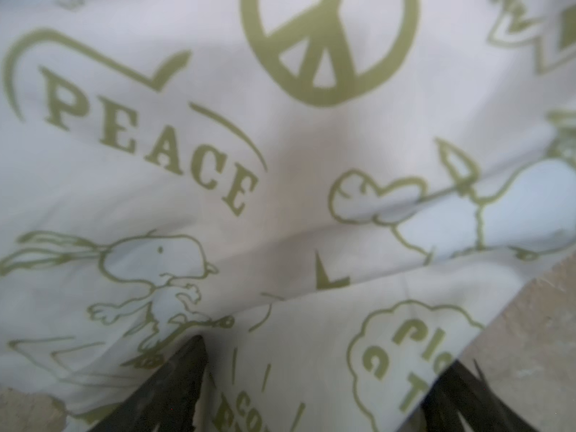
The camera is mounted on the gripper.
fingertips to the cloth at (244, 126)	0.080 meters
